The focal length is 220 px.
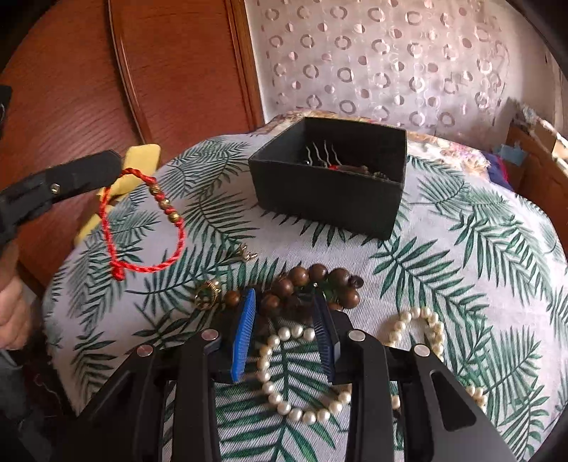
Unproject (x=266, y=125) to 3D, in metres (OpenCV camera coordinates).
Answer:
(-0.097, -0.682, 1.181)

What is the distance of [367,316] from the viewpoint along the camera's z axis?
129 millimetres

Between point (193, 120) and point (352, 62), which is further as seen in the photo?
point (352, 62)

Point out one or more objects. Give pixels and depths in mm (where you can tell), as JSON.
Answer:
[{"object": "pearl necklace", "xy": [284, 391]}, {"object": "small gold charm", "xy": [246, 254], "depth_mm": 176}, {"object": "black jewelry box", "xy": [333, 177], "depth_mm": 150}, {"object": "palm-leaf cloth", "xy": [479, 248]}, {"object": "gold ring", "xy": [208, 296]}, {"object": "brown wooden bead bracelet", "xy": [312, 280]}]

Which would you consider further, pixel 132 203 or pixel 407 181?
pixel 132 203

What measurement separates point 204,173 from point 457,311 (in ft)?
1.114

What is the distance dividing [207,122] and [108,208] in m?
0.721

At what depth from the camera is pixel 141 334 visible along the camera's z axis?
13.6 centimetres

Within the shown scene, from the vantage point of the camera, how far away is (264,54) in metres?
1.578

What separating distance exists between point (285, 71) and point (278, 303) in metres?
2.261

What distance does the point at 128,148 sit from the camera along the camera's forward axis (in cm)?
65.3

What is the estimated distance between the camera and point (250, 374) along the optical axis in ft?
0.371

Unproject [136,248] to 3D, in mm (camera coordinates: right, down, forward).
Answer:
(-166, 10, 207)

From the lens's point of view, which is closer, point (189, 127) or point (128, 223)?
point (128, 223)

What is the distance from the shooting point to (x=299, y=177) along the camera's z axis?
0.165m

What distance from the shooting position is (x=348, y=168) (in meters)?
0.210

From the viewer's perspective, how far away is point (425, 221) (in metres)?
0.176

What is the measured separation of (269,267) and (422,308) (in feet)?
0.384
